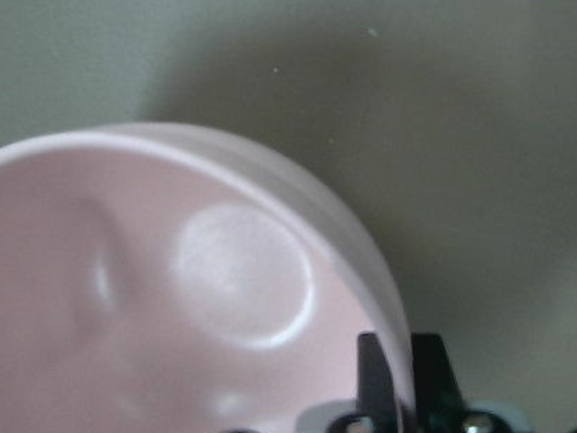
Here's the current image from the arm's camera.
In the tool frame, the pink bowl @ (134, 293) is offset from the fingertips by 7.5 centimetres to the left, 1.1 centimetres up and 2.7 centimetres forward.
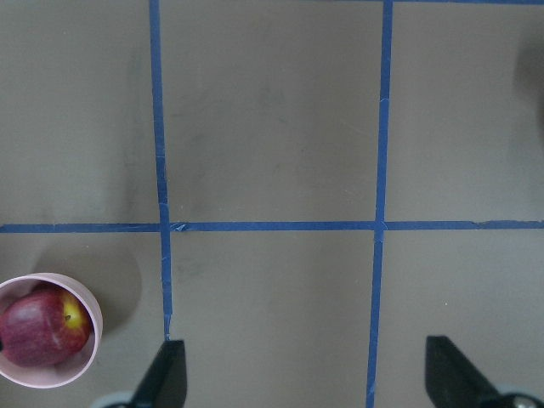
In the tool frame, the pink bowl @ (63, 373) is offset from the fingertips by 23.0 centimetres to the left, 14.0 centimetres down and 22.8 centimetres forward.
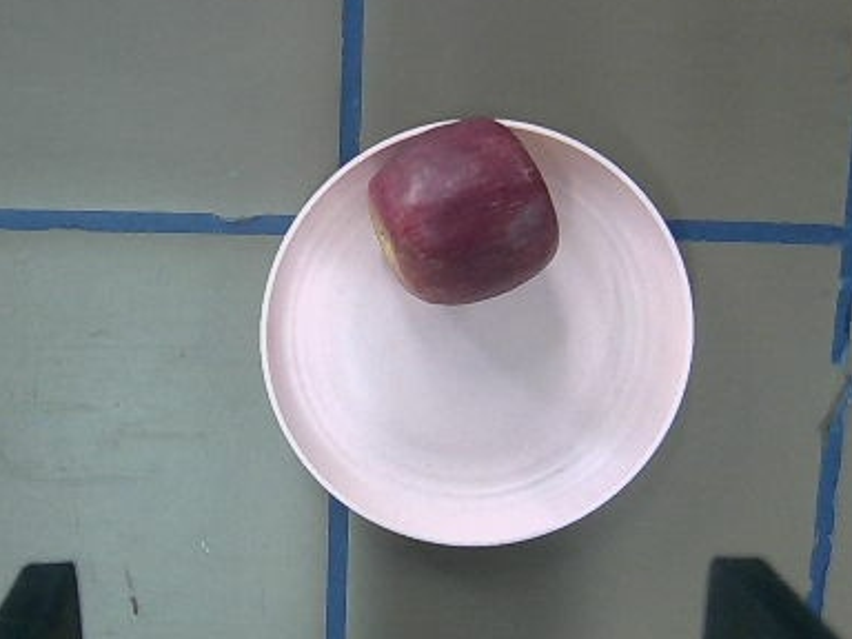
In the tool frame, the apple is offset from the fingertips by 4.1 centimetres to the right, 3.6 centimetres up and 27.0 centimetres forward.
